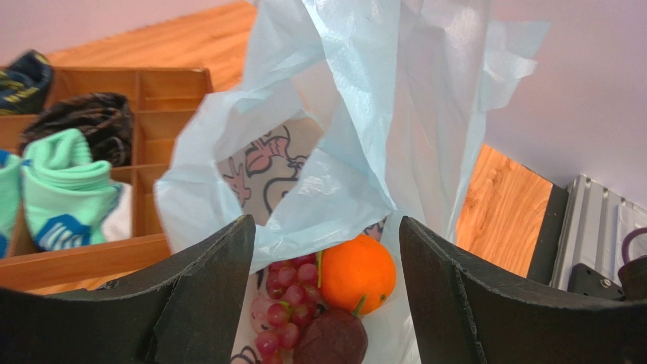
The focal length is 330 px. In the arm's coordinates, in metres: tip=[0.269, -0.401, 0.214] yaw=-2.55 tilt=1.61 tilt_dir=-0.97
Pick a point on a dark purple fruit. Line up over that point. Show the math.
Dark purple fruit: at (331, 339)
Where the gripper would land: (287, 340)
Error right in the image ≈ 0.034 m
Error up in the image ≈ -0.002 m
Image right, in the arm's axes = (cos(yaw), sin(yaw)) = (cos(-2.55), sin(-2.55)) = (-0.830, -0.558)
Image up, in the arm's axes = (-sin(yaw), cos(yaw)) = (0.558, -0.830)
Move = error right × image right + error up × image up = 0.034 × (-0.830, -0.558) + (-0.002) × (0.558, -0.830) = (-0.029, -0.017) m
Target = tip + move = (0.269, -0.401) + (-0.029, -0.017) = (0.240, -0.418) m
Distance to move = √((-0.029)² + (-0.017)²) = 0.034 m
Lined up before moving (within 0.02 m)? 0.034 ≥ 0.02, so no
